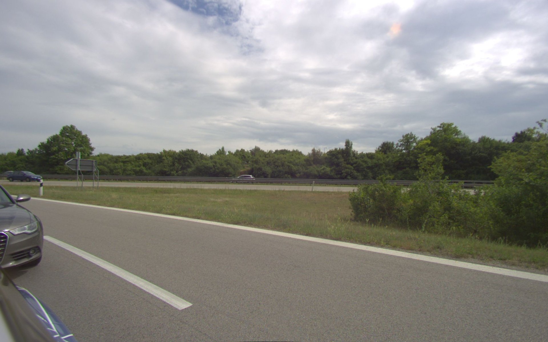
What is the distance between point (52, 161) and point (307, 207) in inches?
2668

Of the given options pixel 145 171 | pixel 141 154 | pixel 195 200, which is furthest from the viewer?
pixel 141 154

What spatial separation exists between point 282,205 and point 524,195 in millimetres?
12991

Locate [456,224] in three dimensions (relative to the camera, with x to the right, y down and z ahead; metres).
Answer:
(7.76, 2.19, 11.83)

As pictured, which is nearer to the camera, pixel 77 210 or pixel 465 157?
pixel 77 210

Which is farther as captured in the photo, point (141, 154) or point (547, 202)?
point (141, 154)

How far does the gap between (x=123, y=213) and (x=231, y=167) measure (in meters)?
50.8

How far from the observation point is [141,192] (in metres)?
26.8

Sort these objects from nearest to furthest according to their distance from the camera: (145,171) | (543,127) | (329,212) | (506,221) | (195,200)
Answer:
(506,221), (543,127), (329,212), (195,200), (145,171)

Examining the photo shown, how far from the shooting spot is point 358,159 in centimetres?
6038

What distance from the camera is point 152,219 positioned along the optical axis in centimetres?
932

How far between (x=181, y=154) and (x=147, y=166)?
26.2 feet

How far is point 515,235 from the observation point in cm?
951

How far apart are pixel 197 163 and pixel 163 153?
11.6 metres

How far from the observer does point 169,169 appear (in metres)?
60.9

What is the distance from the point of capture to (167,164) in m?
61.0

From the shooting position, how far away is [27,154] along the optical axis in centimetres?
6747

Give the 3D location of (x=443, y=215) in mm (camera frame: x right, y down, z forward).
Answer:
(7277, 1862, 11895)

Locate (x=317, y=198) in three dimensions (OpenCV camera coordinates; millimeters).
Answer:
(4034, 2310, 23847)

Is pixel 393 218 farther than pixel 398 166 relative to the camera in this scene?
No

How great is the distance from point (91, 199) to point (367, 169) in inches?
1976

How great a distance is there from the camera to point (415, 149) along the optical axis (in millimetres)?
62911

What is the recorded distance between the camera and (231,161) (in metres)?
61.9
